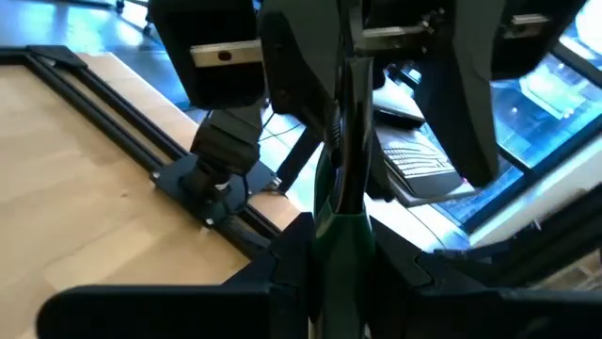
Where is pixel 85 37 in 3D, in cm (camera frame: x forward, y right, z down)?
(217.0, -157.6, -97.3)

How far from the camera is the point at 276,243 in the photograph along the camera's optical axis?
0.258 feet

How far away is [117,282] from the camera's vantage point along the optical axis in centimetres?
35.4

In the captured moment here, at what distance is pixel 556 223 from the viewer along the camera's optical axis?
0.958 ft

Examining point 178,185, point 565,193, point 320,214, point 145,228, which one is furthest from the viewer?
point 565,193

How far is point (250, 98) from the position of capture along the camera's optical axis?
163 millimetres

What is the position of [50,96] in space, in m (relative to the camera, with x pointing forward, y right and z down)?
(0.481, -0.405, -0.121)

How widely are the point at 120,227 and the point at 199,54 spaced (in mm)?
340

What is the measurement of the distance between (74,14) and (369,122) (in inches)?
122.39

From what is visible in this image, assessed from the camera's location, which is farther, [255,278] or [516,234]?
[516,234]

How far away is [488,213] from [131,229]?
3.29m

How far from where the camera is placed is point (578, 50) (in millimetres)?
2469

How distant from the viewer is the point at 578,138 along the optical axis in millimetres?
2521

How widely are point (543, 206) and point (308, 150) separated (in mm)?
2582

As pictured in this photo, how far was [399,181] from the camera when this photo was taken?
80.0 centimetres

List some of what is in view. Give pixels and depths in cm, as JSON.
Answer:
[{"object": "pruning shears", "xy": [340, 179], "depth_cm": 7.5}]

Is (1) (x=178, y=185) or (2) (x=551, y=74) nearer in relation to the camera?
(1) (x=178, y=185)

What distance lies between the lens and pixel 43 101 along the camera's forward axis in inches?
18.39
